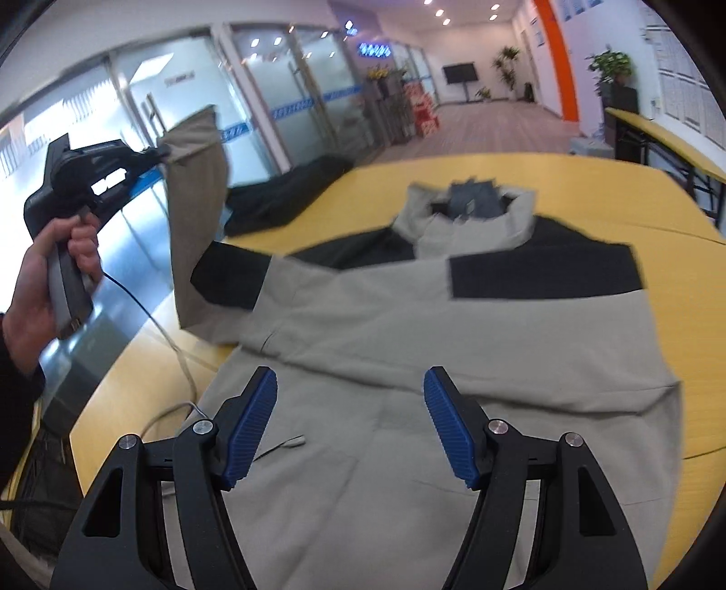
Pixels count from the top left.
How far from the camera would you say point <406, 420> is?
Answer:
Roughly 0.233 m
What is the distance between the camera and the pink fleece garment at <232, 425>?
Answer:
No pink fleece garment in view, so I can't say.
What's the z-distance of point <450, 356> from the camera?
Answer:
Roughly 0.264 m
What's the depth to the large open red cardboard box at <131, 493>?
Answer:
The camera can't see the large open red cardboard box from here.
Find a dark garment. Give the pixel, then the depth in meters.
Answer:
<291, 191>, 0.739 m
